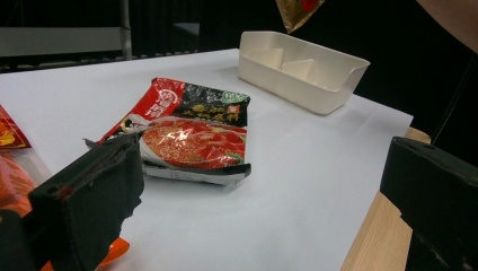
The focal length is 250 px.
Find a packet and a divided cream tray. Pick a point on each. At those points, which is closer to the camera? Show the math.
Packet: pixel (204, 130), depth ≈ 25.7 cm
Divided cream tray: pixel (302, 70), depth ≈ 51.1 cm
Compare the depths: 25.7 < 51.1
Closer: packet
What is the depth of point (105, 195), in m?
0.07
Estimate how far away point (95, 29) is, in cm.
155.9
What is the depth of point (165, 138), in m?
0.23
